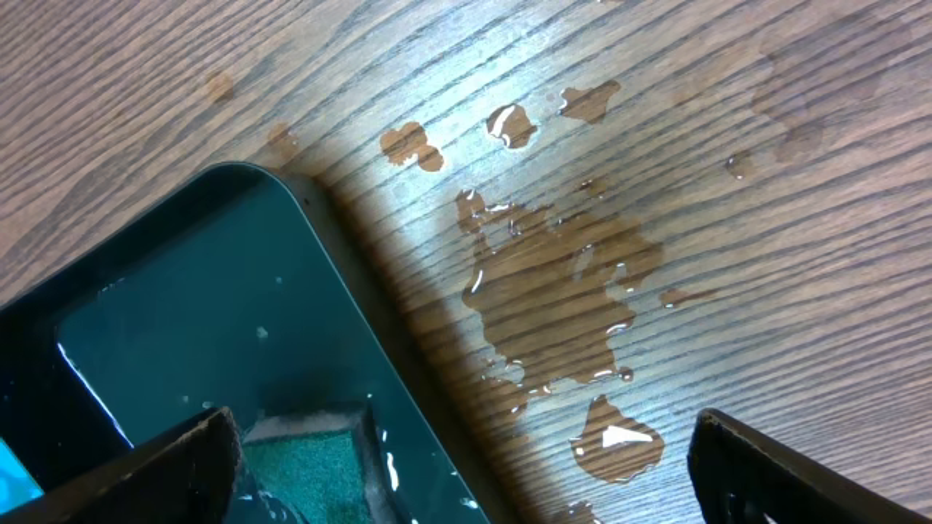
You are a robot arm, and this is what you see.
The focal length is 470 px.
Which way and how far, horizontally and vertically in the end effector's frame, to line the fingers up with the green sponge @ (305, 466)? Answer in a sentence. The sideways and vertical offset from the gripper's axis to the green sponge @ (305, 466) is 68 mm to the left and 93 mm down.
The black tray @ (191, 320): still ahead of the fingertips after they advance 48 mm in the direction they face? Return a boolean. True
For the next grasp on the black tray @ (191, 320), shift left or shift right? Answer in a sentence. Aligning the TCP with the black tray @ (191, 320) requires a shift to the left.
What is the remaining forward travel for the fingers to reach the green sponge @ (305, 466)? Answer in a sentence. The approach depth from the fingertips to the green sponge @ (305, 466) is about 75 mm.
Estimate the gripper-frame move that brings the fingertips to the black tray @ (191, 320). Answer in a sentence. Using the gripper's own axes, the move from the fingertips to the black tray @ (191, 320) is 129 mm to the left, 48 mm down and 118 mm forward.
